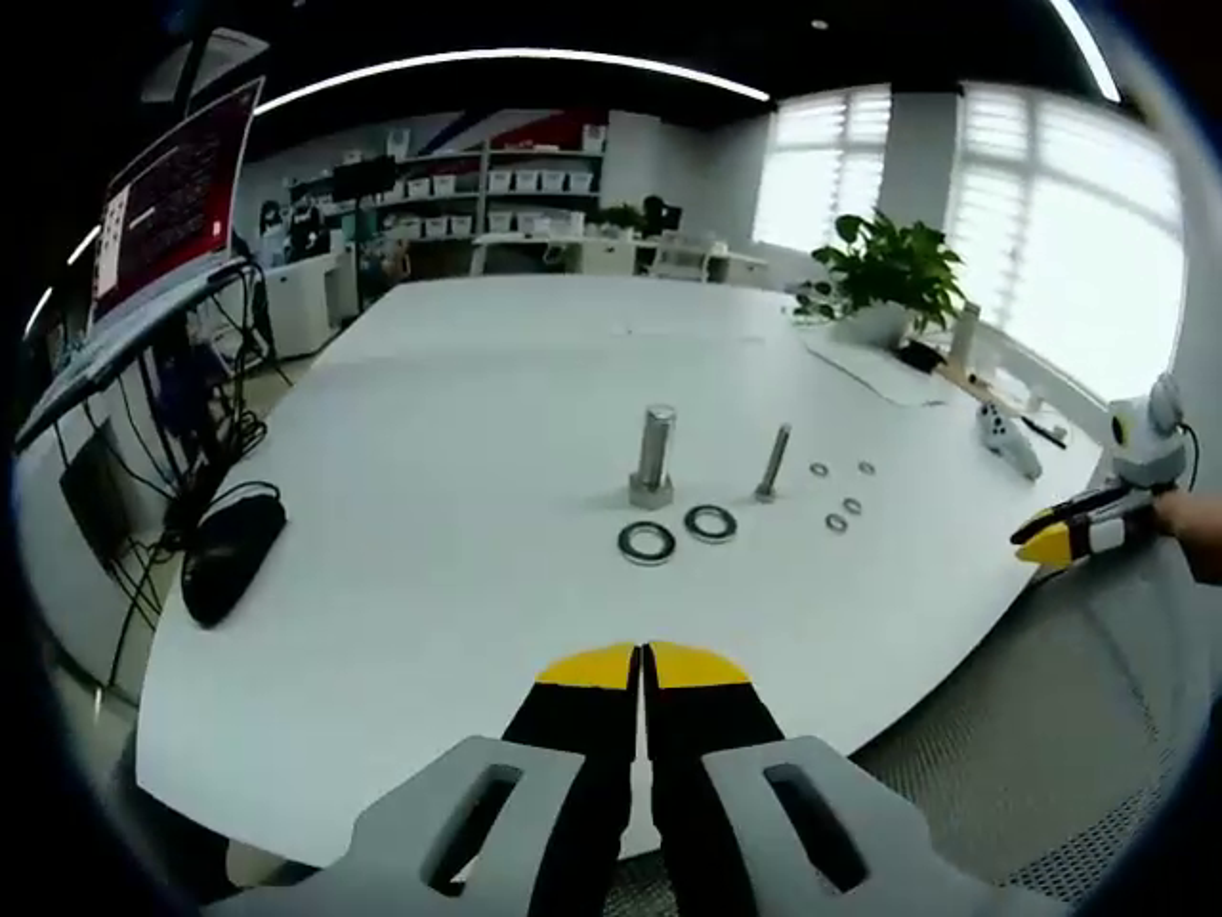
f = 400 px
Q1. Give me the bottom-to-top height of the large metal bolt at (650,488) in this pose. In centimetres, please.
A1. 6.8 centimetres

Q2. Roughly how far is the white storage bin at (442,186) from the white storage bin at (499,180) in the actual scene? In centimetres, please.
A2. 80.4 centimetres

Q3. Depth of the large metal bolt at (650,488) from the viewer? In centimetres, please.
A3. 27.4 centimetres

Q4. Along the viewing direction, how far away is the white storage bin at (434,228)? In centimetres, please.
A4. 428.4 centimetres

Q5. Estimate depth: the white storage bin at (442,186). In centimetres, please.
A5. 402.4 centimetres

